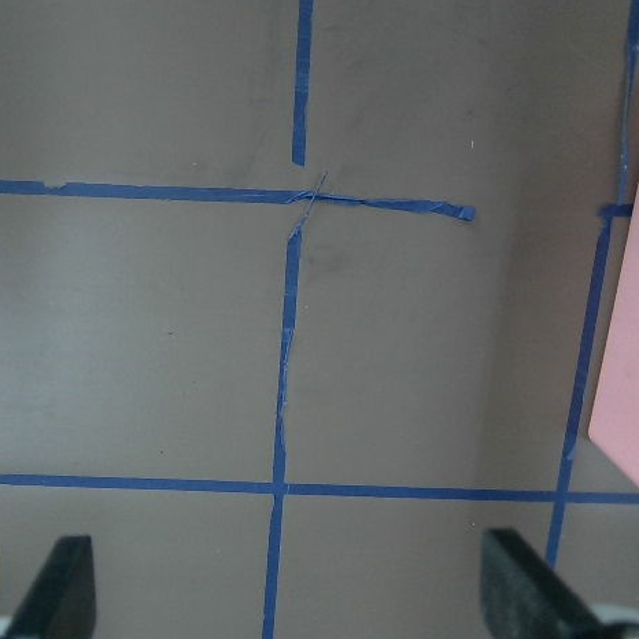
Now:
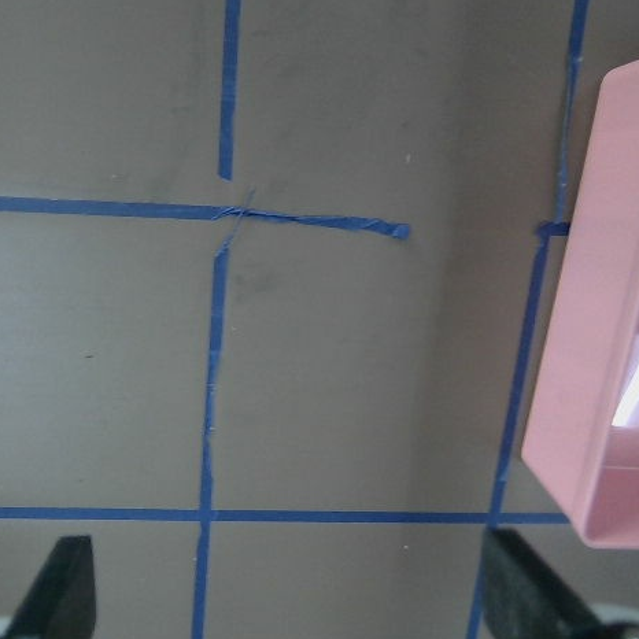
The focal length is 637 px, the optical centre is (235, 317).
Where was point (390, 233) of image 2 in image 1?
[456, 215]
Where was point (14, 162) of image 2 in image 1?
[105, 152]
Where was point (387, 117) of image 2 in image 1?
[453, 104]
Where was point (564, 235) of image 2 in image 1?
[626, 216]
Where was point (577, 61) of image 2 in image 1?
[636, 49]
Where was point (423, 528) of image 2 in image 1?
[489, 505]
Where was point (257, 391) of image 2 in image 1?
[327, 368]
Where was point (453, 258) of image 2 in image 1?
[517, 239]
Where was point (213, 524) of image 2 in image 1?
[286, 497]
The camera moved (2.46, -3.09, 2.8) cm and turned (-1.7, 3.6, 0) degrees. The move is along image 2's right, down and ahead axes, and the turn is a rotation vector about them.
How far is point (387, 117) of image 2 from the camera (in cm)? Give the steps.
In image 1: (453, 104)
Lens distortion: small
Corrected for the turn = (453, 104) rotated by (1.7, -3.6, 0) degrees = (411, 87)
Shift in y = 87 - 117 = -30 px
Pixels from centre = 87 - 317 = -230 px
Depth = (focal length * move down - pixels from centre * move ahead) / shift = (637 * (-3.09) - (-230) * 2.8) / (-30) = (-1968.33 - (-644)) / (-30) = -1324.33 / (-30) = 44.1 cm
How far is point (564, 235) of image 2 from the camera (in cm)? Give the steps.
In image 1: (626, 216)
Lens distortion: small
Corrected for the turn = (626, 216) rotated by (1.7, -3.6, 0) degrees = (575, 200)
Shift in y = 200 - 235 = -35 px
Pixels from centre = 200 - 317 = -117 px
Depth = (focal length * move down - pixels from centre * move ahead) / shift = (637 * (-3.09) - (-117) * 2.8) / (-35) = (-1968.33 - (-327.6)) / (-35) = -1640.73 / (-35) = 46.9 cm
